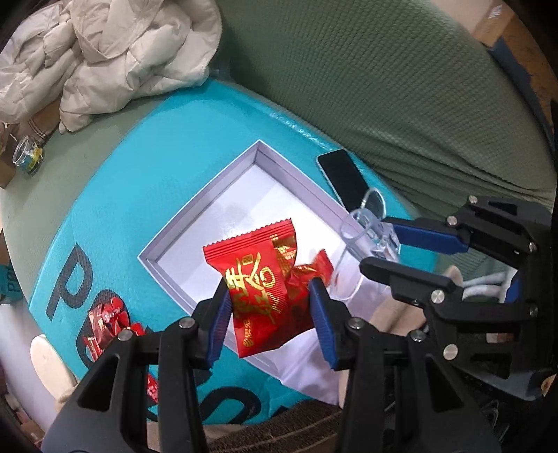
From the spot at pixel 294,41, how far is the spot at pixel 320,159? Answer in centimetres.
21.2 centimetres

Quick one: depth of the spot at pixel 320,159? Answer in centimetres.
34.7 centimetres

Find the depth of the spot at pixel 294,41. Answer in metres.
0.250 metres

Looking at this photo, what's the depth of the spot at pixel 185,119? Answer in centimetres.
33.6 centimetres

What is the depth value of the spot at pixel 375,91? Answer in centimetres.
24.9 centimetres

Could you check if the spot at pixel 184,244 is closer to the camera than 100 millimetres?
no

